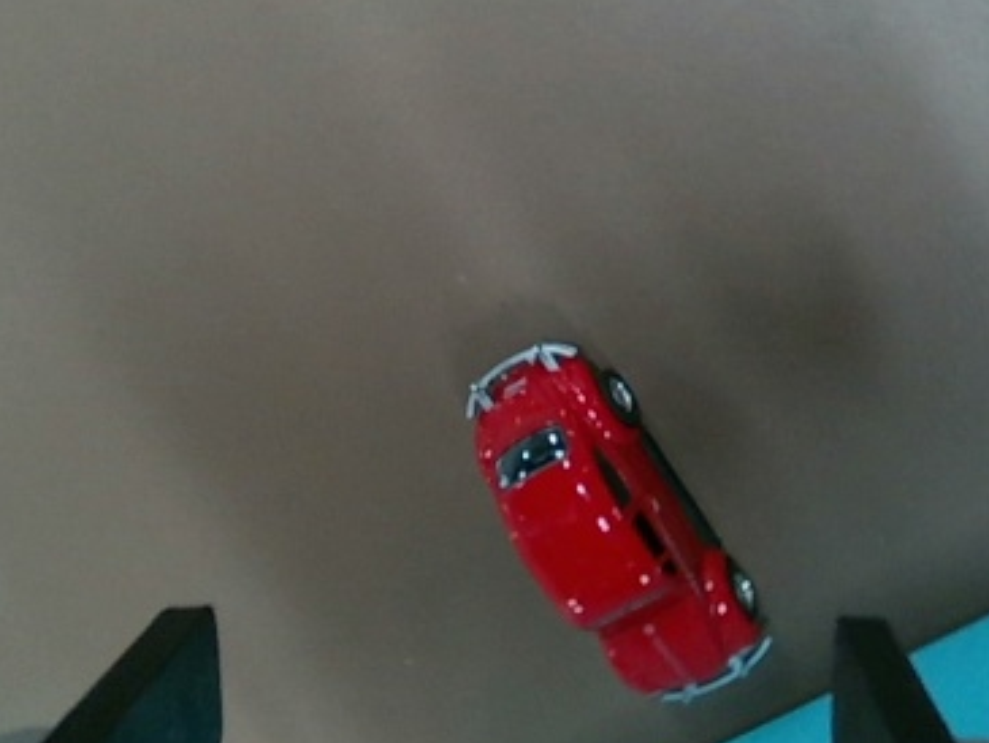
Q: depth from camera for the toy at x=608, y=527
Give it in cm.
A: ~28.5 cm
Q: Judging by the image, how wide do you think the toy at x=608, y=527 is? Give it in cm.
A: ~5.1 cm
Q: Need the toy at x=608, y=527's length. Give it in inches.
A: ~4.4 in
